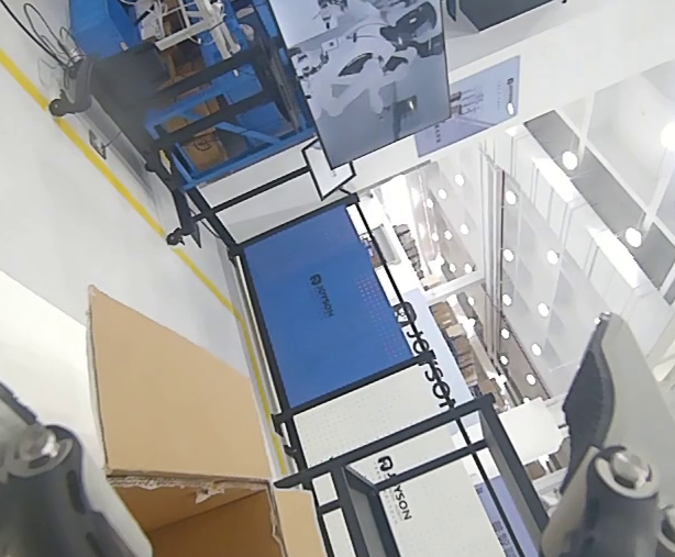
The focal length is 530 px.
Kindly provide the distance between the spot at (601,264) and the spot at (509,443).
a: 12.16 m
b: 8.24 m
c: 3.78 m
d: 5.58 m
b
Where along the depth axis is the spot at (339,162), counting from the camera?
a: 3.22 m
b: 1.52 m
a
Please report how much more distance separates the camera from the spot at (225,96) than from the spot at (6,141).
a: 2.30 m
b: 1.30 m
b
Does the spot at (509,443) appear closer to the camera than the spot at (601,264) in this picture?
a: No
b: Yes
b
How far is the spot at (327,176) from where the picture was taken?
a: 10.48 m
b: 3.47 m
c: 6.03 m
b
How far back from the lens is the spot at (463,254)?
a: 8.41 m
b: 2.00 m
c: 4.10 m
d: 17.24 m
a
Estimate the distance that separates the spot at (463,254) and the spot at (339,162).
a: 5.57 m
b: 15.00 m
c: 9.14 m
d: 3.39 m
a
